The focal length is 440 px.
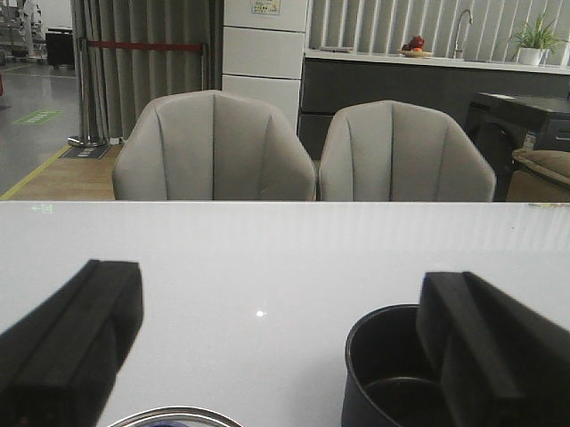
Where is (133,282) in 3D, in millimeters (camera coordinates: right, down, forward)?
(-36, 21, 103)

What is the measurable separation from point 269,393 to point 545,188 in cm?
167.7

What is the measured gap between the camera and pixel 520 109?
2.024m

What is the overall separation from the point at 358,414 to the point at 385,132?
0.990 meters

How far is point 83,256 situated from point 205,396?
0.331m

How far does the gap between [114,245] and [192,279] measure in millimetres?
159

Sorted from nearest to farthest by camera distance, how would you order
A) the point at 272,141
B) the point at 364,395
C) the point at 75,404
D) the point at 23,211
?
the point at 75,404, the point at 364,395, the point at 23,211, the point at 272,141

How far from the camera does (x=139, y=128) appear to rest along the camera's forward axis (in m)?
1.046

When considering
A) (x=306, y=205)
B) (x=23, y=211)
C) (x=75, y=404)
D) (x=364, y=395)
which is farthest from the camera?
(x=306, y=205)

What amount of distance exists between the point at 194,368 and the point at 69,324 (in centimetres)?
40.4

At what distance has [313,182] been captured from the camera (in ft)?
3.590

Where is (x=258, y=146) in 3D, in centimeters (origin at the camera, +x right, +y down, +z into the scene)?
(-7.0, -12.3, 113.2)

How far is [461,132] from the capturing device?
121.6 cm

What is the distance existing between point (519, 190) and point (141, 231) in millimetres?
1667

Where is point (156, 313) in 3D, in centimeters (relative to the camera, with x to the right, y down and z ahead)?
(-15.7, 14.6, 53.3)

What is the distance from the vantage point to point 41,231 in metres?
0.704

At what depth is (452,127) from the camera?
4.022 ft

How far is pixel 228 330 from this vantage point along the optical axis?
51.3 cm

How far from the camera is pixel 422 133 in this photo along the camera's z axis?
4.037ft

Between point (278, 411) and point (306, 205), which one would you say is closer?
point (278, 411)

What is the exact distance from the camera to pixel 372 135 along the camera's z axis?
3.997 ft

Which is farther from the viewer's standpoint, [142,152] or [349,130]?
[349,130]

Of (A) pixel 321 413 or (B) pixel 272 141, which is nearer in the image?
(A) pixel 321 413
